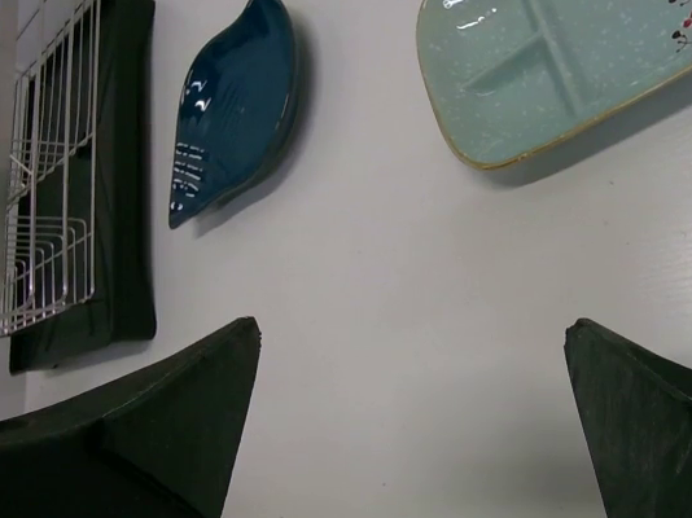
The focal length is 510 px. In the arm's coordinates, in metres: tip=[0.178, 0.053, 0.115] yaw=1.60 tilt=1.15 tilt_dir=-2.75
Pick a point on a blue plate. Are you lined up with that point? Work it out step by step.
Blue plate: pixel (237, 104)
Going straight down, the gripper lands at: (580, 328)
Gap right in the picture ≈ -0.281 m
Gap up in the picture ≈ 0.196 m
Picture right, in the arm's axes = (cos(yaw), sin(yaw)) = (cos(1.60), sin(1.60)) = (-0.029, 1.000)
Picture up, in the arm's axes = (-sin(yaw), cos(yaw)) = (-1.000, -0.029)
Move = gap right * picture right + gap up * picture up = -0.281 * (-0.029, 1.000) + 0.196 * (-1.000, -0.029) = (-0.188, -0.287) m
Goal = tip + move = (0.178, 0.053) + (-0.188, -0.287) = (-0.010, -0.234) m
Distance to move = sqrt((-0.188)^2 + (-0.287)^2) = 0.343 m
Lined up (within 0.02 m)? 0.343 >= 0.02, so no
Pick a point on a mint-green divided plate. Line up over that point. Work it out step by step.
Mint-green divided plate: pixel (548, 31)
Going straight down, the gripper lands at: (580, 328)
Gap right in the picture ≈ -0.002 m
Gap up in the picture ≈ 0.154 m
Picture right, in the arm's axes = (cos(yaw), sin(yaw)) = (cos(1.60), sin(1.60)) = (-0.029, 1.000)
Picture up, in the arm's axes = (-sin(yaw), cos(yaw)) = (-1.000, -0.029)
Move = gap right * picture right + gap up * picture up = -0.002 * (-0.029, 1.000) + 0.154 * (-1.000, -0.029) = (-0.154, -0.006) m
Goal = tip + move = (0.178, 0.053) + (-0.154, -0.006) = (0.024, 0.047) m
Distance to move = sqrt((-0.154)^2 + (-0.006)^2) = 0.154 m
Lined up to begin with (within 0.02 m)? 0.154 >= 0.02, so no
